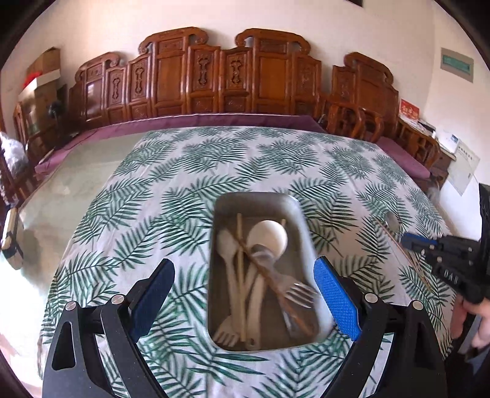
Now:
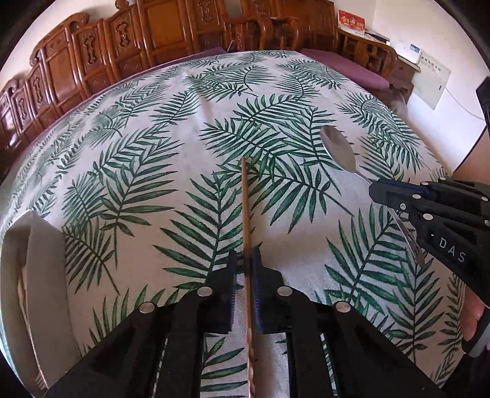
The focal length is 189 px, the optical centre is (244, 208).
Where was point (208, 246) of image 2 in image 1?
[374, 244]
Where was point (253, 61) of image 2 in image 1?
[357, 150]
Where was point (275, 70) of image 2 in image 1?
[373, 164]
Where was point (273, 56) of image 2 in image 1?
[367, 148]
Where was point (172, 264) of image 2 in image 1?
[364, 247]
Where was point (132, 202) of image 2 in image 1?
[337, 219]
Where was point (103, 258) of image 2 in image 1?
[328, 240]
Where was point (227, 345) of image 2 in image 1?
[386, 279]
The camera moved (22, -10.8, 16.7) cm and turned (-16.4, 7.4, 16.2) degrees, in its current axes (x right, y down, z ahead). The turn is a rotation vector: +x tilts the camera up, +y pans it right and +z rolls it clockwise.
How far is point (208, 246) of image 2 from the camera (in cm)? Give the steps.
Same point in image 1: (374, 244)
Lens distortion: too large to triangulate
Depth by eye ~ 13.4 cm
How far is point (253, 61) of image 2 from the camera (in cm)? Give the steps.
Same point in image 1: (357, 150)
Lens distortion: too large to triangulate
Depth by eye ~ 34.7 cm
